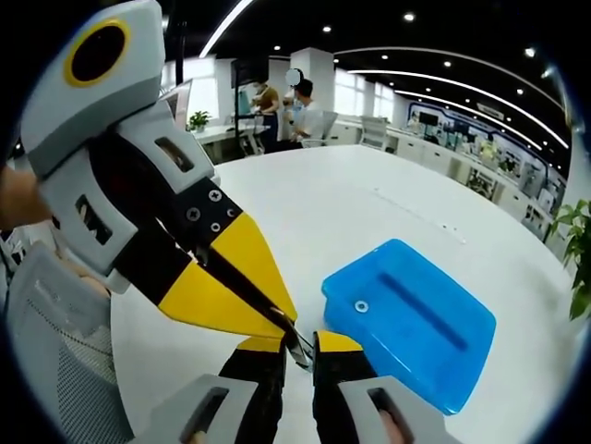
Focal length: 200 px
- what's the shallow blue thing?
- a plastic tray
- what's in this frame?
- Two grippers with yellow and black fingers meet over a white table beside a blue plastic container, with people and desks in an office behind.
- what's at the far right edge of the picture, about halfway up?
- It's a green leafy plant.
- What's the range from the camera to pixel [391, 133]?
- 216.2 centimetres
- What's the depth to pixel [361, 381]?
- 5.3 centimetres
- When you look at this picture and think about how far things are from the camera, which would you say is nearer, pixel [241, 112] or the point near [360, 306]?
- the point near [360, 306]
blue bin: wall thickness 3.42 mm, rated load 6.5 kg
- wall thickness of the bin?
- 3.42 mm
